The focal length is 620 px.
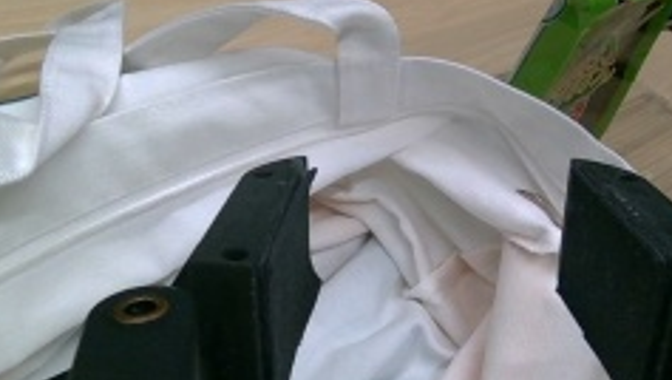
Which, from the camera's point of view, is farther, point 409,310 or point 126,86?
point 409,310

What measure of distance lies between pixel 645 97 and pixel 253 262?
453 mm

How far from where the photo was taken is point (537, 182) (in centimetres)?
24.4

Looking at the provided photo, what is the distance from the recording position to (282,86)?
9.09 inches

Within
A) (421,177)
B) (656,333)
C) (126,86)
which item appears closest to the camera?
(656,333)

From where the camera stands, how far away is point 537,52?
255mm

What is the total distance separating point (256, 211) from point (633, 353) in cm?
5.8

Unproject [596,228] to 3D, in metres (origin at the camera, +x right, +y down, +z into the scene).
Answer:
(0.042, 0.006, 0.094)

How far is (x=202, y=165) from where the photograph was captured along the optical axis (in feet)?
0.733

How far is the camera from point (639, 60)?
0.310m

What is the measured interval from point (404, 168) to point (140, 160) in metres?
0.103

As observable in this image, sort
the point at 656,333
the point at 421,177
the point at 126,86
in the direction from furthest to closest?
the point at 421,177 > the point at 126,86 > the point at 656,333

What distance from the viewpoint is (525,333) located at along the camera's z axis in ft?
0.732

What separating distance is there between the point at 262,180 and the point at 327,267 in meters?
0.171

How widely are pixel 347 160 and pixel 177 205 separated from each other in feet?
0.223

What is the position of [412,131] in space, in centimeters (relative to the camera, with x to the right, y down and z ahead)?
(3.2, -2.4, 25.3)

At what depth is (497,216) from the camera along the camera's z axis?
0.775 ft

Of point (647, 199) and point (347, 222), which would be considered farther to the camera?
point (347, 222)

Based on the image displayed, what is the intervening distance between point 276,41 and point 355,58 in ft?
0.605

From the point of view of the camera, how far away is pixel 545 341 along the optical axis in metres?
0.220

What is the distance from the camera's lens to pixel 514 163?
0.812 ft

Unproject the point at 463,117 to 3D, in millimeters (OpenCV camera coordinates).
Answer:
(52, -29, 247)

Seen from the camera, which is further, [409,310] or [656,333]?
[409,310]
